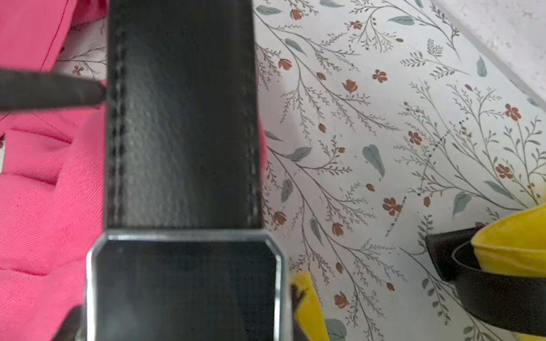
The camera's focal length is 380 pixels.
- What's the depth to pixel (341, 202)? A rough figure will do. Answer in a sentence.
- The camera is 15 in from pixel (341, 202).
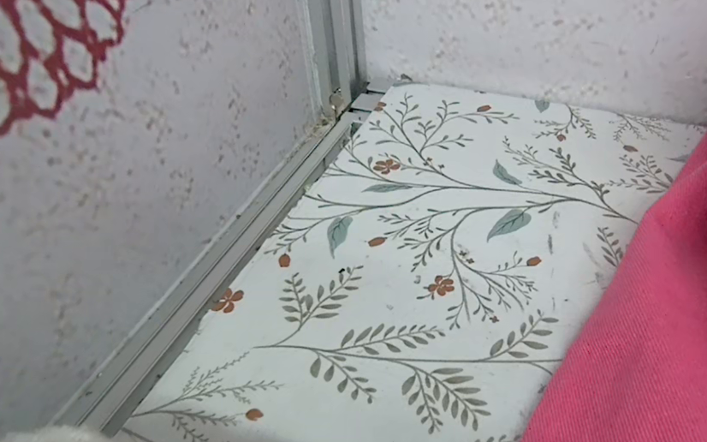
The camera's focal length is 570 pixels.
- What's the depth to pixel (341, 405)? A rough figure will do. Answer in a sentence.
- The camera is 9 in from pixel (341, 405).
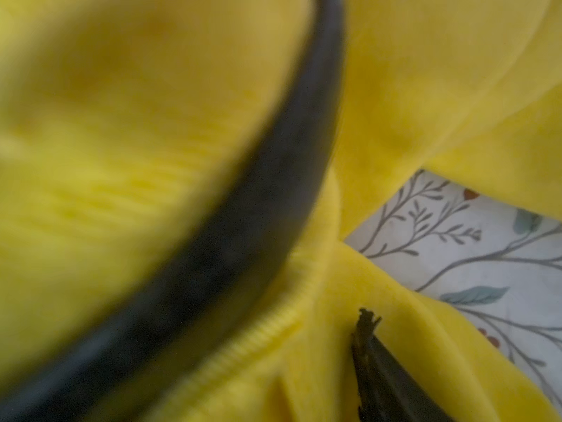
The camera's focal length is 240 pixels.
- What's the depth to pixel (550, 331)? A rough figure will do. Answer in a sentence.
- The camera is 4 in from pixel (550, 331).
